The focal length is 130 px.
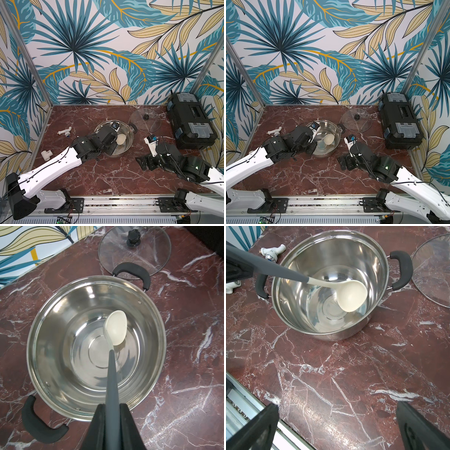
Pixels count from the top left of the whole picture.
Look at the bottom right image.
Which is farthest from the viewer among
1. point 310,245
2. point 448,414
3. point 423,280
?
point 423,280

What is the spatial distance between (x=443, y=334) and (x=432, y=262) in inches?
8.18

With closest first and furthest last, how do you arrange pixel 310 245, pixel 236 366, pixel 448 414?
pixel 448 414 < pixel 310 245 < pixel 236 366

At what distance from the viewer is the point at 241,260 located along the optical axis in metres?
0.131

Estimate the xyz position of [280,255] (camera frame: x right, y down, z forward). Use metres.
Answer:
(-0.235, -0.315, 0.502)

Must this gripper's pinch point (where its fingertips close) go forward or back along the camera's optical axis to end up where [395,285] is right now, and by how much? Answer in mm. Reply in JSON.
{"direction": "forward", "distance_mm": 137}

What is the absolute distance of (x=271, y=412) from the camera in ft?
0.294

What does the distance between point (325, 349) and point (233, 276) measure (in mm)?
243

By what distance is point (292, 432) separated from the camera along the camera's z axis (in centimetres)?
30.1

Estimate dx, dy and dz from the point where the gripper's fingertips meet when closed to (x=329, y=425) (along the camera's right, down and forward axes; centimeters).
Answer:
(-2.0, 13.7, 19.5)

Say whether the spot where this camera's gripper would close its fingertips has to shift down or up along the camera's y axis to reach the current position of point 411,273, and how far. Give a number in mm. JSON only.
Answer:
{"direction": "up", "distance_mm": 159}

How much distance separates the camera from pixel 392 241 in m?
0.418

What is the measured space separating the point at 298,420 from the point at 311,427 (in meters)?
0.036

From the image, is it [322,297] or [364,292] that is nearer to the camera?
[364,292]

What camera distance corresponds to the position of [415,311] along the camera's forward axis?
33.4 cm

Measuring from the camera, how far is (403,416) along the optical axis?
0.087 metres

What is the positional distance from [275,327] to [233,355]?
157 mm

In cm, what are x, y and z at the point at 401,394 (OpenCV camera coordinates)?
(14.1, 11.6, 28.4)

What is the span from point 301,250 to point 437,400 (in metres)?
0.458

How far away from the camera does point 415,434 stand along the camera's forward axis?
3.04 inches

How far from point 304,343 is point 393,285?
0.262 metres

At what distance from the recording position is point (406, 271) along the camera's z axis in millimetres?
231

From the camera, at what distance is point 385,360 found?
31.1cm

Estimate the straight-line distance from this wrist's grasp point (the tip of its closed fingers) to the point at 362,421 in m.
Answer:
0.229

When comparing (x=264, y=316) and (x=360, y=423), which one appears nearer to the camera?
(x=360, y=423)

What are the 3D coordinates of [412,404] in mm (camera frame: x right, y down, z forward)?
(160, 134, 274)

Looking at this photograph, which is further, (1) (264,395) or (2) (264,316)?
(2) (264,316)
